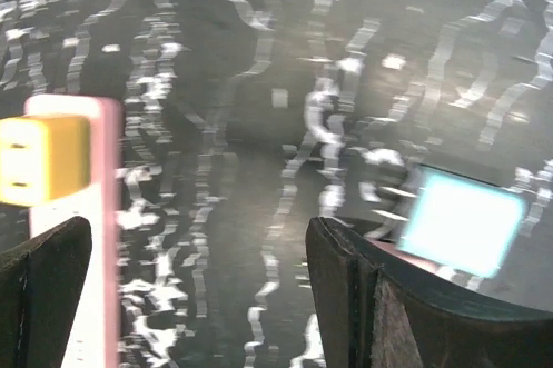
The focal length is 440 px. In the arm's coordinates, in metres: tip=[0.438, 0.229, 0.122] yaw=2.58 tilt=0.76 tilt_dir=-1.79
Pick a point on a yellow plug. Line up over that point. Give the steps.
Yellow plug: pixel (39, 151)
Where the gripper would land: (258, 174)
Offset right in the picture ≈ -0.086 m
Offset up in the picture ≈ 0.018 m
Picture right, in the arm's axes = (cos(yaw), sin(yaw)) = (cos(2.58), sin(2.58)) = (-0.846, 0.533)
Picture up, in the arm's axes = (-sin(yaw), cos(yaw)) = (-0.533, -0.846)
Move = offset right · picture right + offset up · picture up = -0.086 · (-0.846, 0.533) + 0.018 · (-0.533, -0.846) = (0.063, -0.061) m
Goal = tip + move = (0.438, 0.229) + (0.063, -0.061) = (0.501, 0.168) m
Length of the move = √(0.063² + (-0.061)²) = 0.088 m
Lined up before moving (within 0.02 m)? 0.088 ≥ 0.02, so no
